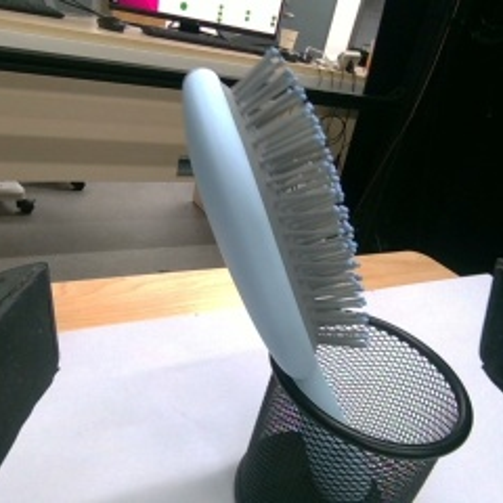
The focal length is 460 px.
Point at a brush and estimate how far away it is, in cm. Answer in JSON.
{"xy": [265, 170], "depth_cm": 12.9}
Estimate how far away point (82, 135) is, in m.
1.285
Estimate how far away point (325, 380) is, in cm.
18.7
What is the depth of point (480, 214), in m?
1.383
